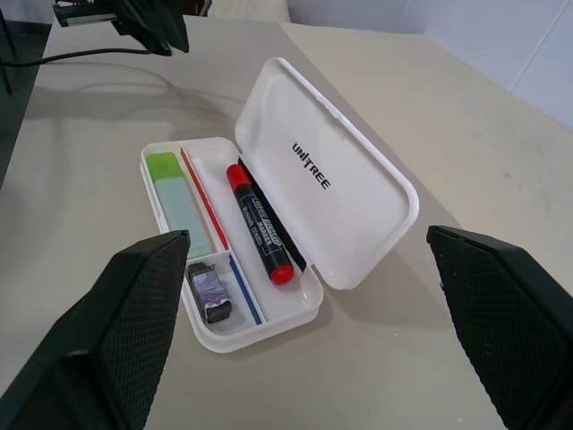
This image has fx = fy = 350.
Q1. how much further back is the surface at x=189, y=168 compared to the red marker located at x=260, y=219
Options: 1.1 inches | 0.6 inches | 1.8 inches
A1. 1.8 inches

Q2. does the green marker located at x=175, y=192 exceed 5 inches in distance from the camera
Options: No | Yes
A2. Yes

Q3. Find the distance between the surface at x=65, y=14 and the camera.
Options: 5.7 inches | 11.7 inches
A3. 11.7 inches

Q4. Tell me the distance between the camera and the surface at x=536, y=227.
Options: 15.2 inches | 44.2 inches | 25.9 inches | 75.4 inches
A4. 15.2 inches

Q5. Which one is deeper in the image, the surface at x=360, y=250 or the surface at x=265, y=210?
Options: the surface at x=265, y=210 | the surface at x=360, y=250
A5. the surface at x=265, y=210

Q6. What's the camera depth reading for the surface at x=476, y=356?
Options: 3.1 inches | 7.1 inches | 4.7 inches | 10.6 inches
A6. 3.1 inches

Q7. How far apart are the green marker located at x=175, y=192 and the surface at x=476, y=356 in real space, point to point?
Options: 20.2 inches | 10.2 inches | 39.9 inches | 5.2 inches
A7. 10.2 inches

